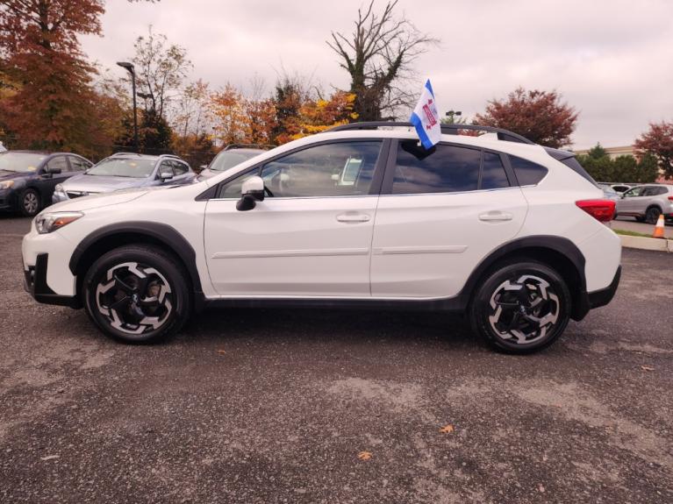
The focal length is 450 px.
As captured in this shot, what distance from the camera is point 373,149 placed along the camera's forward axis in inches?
135

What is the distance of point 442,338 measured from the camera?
12.4 ft

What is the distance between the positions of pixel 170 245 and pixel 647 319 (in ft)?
14.9

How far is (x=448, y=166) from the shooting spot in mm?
3396

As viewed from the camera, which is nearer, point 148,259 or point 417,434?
point 417,434

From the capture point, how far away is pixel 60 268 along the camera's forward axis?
3326 mm

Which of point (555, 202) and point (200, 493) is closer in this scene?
point (200, 493)

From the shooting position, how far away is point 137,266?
3.34 meters

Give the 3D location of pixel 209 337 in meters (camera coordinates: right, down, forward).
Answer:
(-1.03, 0.69, 3.61)

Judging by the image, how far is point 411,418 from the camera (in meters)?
2.50

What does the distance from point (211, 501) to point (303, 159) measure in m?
2.35

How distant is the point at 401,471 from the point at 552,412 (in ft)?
3.68

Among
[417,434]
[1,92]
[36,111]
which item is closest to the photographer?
[417,434]

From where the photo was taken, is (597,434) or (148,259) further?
(148,259)

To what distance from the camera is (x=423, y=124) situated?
328 cm

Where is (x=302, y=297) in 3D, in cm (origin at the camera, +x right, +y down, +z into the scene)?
(-26, 35, 338)

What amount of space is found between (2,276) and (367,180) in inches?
182

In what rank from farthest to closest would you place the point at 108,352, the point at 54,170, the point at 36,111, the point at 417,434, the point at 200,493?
the point at 36,111 → the point at 54,170 → the point at 108,352 → the point at 417,434 → the point at 200,493

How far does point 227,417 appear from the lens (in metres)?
2.46

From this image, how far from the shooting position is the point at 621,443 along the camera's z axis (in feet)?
7.66

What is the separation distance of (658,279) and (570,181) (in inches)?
162

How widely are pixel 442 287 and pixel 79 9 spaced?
63.9 ft

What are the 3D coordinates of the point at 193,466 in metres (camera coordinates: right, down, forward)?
(-0.65, 0.98, 2.05)
